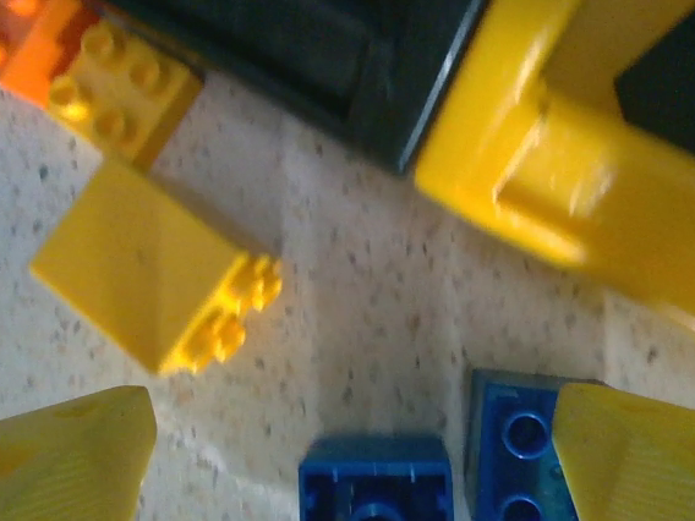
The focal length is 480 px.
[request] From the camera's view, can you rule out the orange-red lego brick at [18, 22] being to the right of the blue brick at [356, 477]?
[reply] yes
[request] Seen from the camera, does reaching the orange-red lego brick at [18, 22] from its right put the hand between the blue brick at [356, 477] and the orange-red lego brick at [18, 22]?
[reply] yes
